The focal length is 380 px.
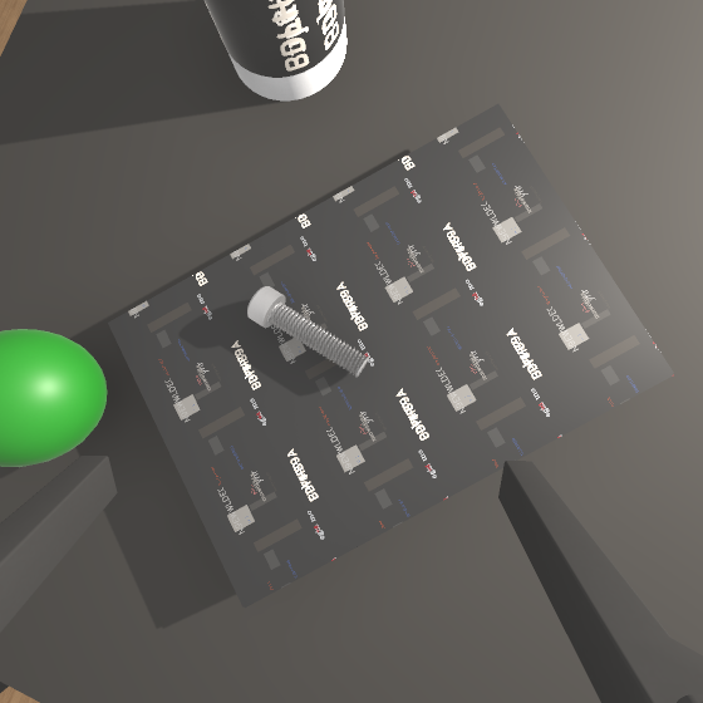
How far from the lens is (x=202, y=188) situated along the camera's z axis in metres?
0.195

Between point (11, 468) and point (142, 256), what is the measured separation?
0.400 feet

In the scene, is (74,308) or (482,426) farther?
(74,308)

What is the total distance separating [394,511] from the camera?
0.508 feet

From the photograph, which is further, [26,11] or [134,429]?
[26,11]

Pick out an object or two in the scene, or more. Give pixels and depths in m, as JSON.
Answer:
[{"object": "ball", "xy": [45, 396], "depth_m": 0.143}, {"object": "bolt", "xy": [278, 314], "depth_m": 0.153}, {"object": "book", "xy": [437, 328], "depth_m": 0.160}]

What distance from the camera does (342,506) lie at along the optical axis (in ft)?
0.513

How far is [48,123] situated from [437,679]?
33.2 cm

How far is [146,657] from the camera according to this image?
17.6 centimetres

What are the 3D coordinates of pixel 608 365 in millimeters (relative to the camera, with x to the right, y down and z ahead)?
(103, 6, 154)

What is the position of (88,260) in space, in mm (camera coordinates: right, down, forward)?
(-134, -46, 195)

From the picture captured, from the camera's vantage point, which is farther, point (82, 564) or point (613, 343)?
point (82, 564)

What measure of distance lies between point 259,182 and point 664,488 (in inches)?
9.24

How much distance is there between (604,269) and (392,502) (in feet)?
0.423

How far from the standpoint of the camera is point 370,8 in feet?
0.646

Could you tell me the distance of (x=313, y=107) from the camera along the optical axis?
0.194m

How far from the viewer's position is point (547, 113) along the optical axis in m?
0.186

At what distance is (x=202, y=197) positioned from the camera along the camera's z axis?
7.64 inches
